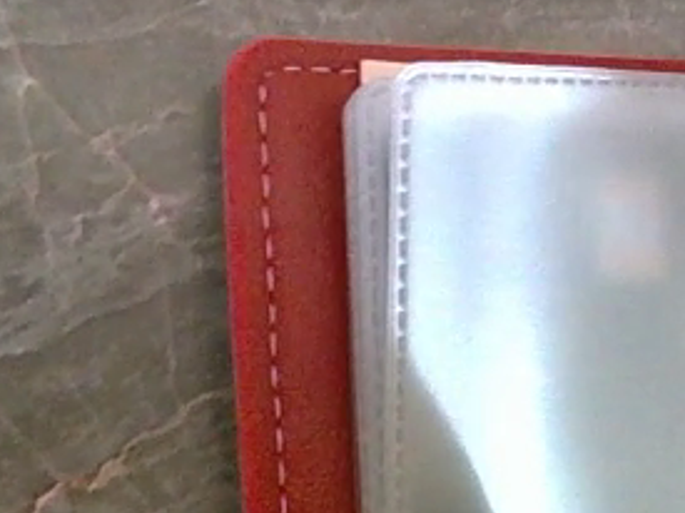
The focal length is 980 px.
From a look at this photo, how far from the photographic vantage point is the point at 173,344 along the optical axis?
0.096 m

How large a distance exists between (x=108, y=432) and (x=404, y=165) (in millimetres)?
38

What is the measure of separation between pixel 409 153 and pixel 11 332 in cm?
4.1

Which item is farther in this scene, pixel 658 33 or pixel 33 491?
pixel 658 33

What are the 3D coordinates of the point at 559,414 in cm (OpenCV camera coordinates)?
(2.1, 1.6, 9.6)

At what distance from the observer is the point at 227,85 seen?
9.7 cm

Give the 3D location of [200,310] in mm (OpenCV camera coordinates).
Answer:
(-14, 5, 97)

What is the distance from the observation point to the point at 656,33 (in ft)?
0.372

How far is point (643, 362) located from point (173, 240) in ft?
0.161

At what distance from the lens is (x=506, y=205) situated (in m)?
0.095

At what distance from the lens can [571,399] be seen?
97mm

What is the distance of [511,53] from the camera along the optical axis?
0.106 meters

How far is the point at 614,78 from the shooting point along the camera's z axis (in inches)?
3.89

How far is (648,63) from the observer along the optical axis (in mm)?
110

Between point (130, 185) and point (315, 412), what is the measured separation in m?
0.028

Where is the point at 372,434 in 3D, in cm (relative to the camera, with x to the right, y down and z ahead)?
(0.3, 1.7, 9.2)

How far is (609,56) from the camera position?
4.38 inches

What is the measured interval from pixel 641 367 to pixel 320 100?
0.138 feet
